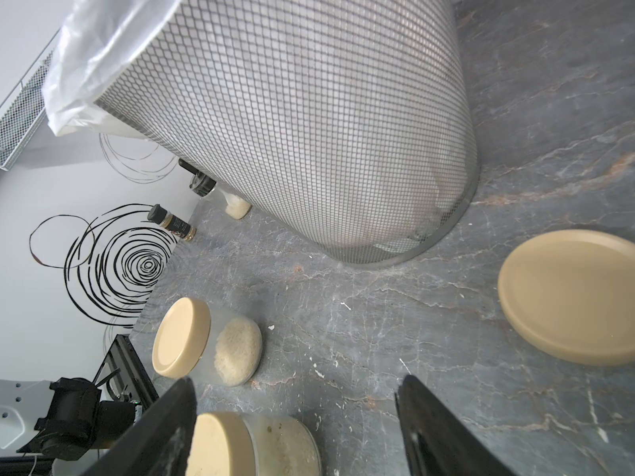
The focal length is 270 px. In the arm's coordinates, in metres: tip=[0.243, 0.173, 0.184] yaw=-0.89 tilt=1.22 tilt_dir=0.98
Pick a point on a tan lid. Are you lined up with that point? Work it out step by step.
Tan lid: pixel (587, 292)
Where the gripper would land if it went straight down: (444, 425)
Gap right in the picture ≈ 0.114 m
Gap up in the picture ≈ 0.062 m
Picture right, in the arm's axes = (cos(yaw), sin(yaw)) = (cos(-0.89), sin(-0.89)) = (0.629, -0.777)
Picture up, in the arm's axes = (-sin(yaw), cos(yaw)) = (0.777, 0.629)
Move = gap right * picture right + gap up * picture up = 0.114 * (0.629, -0.777) + 0.062 * (0.777, 0.629) = (0.120, -0.050) m
Target = tip + move = (0.243, 0.173) + (0.120, -0.050) = (0.363, 0.123) m
Length of the move = sqrt(0.120^2 + (-0.050)^2) = 0.130 m
Lined up (within 0.02 m)? 0.130 >= 0.02, so no
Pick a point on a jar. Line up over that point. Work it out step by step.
Jar: pixel (208, 343)
Where the gripper would land if it went straight down: (444, 425)
Gap right in the picture ≈ -0.200 m
Gap up in the picture ≈ 0.074 m
Picture right, in the arm's axes = (cos(yaw), sin(yaw)) = (cos(-0.89), sin(-0.89)) = (0.629, -0.777)
Picture up, in the arm's axes = (-sin(yaw), cos(yaw)) = (0.777, 0.629)
Move = gap right * picture right + gap up * picture up = -0.200 * (0.629, -0.777) + 0.074 * (0.777, 0.629) = (-0.068, 0.202) m
Target = tip + move = (0.243, 0.173) + (-0.068, 0.202) = (0.175, 0.375) m
Length of the move = sqrt((-0.068)^2 + 0.202^2) = 0.213 m
Lined up before moving (within 0.02 m)? 0.213 >= 0.02, so no
